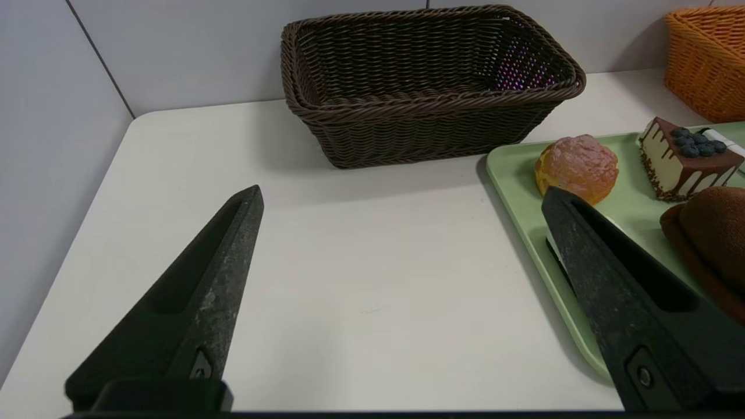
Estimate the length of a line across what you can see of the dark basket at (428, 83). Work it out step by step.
Real span ≈ 29.2 cm
Edges: (285, 97), (580, 68)
Span in the image = √((580 - 285)² + (97 - 68)²) = 296 px
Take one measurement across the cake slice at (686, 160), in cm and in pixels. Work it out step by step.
Real span ≈ 7.3 cm
Edges: (668, 201), (700, 132)
Span in the image = √((700 - 668)² + (201 - 132)²) = 76 px
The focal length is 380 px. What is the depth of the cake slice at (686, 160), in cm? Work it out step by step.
Depth = focal length · real span / span in the image = 380 · 7.3 / 76 = 36.5 cm
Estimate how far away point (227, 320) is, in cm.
8.8
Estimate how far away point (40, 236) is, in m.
0.34
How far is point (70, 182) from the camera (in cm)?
38.3
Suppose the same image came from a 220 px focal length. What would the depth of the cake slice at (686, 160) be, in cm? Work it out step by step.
Depth = focal length · real span / span in the image = 220 · 7.3 / 76 = 21.1 cm
